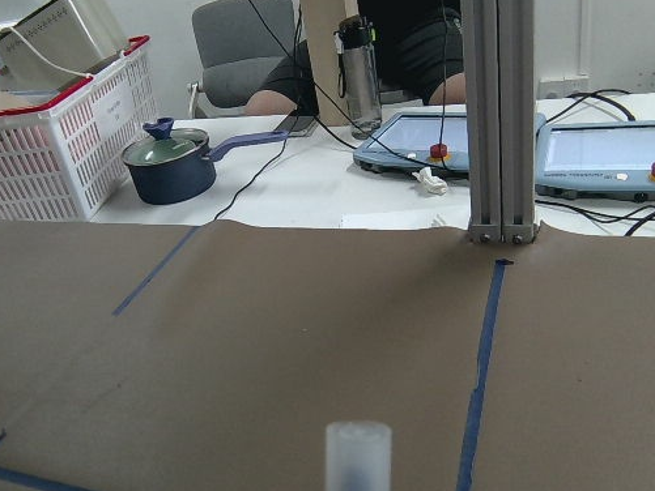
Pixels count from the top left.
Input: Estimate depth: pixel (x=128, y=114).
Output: 127.2 cm from the camera.
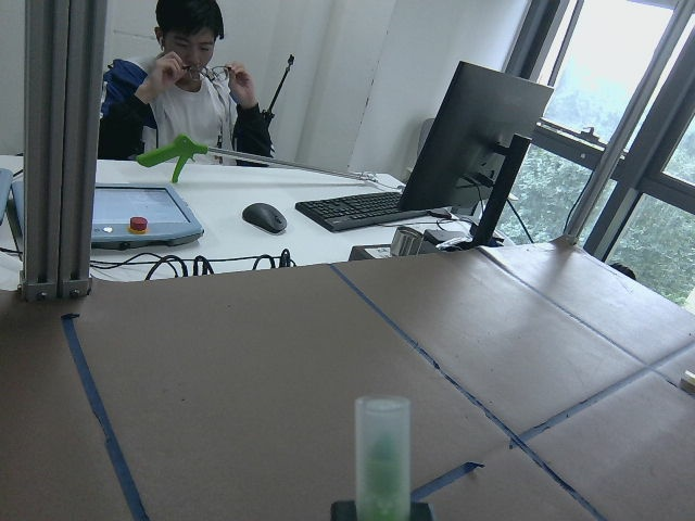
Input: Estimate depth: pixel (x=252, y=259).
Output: 98.6 cm from the camera.
